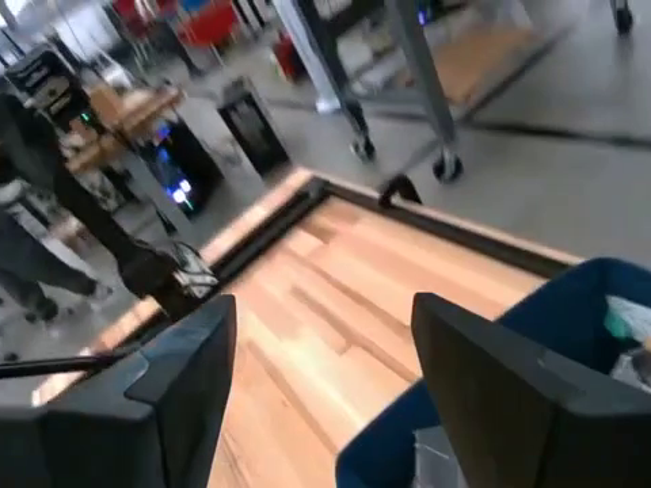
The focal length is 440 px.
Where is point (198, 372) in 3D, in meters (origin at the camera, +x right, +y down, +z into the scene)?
(-0.021, 0.022, 0.072)

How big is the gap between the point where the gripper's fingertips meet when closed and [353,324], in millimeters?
499

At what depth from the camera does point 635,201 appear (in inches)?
59.21

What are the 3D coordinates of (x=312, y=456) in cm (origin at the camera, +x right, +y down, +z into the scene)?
(-1.5, 23.6, 48.5)

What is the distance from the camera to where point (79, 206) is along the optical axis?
641mm

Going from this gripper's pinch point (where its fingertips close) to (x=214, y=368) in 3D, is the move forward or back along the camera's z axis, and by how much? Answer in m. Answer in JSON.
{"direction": "back", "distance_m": 0.027}

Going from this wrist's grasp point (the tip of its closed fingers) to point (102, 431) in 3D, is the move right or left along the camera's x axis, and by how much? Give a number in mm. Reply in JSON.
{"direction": "left", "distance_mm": 22}

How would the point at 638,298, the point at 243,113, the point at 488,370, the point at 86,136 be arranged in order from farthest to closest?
the point at 243,113, the point at 86,136, the point at 638,298, the point at 488,370

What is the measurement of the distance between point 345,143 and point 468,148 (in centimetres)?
75.5

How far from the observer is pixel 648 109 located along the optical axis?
178.8 centimetres

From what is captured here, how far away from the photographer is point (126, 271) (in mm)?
704

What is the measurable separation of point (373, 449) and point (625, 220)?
57.13 inches

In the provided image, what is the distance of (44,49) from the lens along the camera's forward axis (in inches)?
12.21

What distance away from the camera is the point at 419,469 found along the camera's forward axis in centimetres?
35.0

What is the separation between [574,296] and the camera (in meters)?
0.381

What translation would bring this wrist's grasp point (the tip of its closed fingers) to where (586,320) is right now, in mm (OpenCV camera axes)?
(218, 46, 278)

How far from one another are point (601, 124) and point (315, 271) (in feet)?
5.445

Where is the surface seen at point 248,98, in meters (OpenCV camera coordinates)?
(-0.474, -0.892, 2.641)

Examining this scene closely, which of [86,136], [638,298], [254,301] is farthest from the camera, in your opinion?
[86,136]

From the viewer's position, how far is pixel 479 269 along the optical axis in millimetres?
578

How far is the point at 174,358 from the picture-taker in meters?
0.068

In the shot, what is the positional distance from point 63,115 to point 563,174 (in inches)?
69.53

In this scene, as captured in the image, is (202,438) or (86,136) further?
(86,136)

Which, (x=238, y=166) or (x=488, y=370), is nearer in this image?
(x=488, y=370)

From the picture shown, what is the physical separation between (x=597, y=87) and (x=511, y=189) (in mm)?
703

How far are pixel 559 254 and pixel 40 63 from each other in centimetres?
56.5
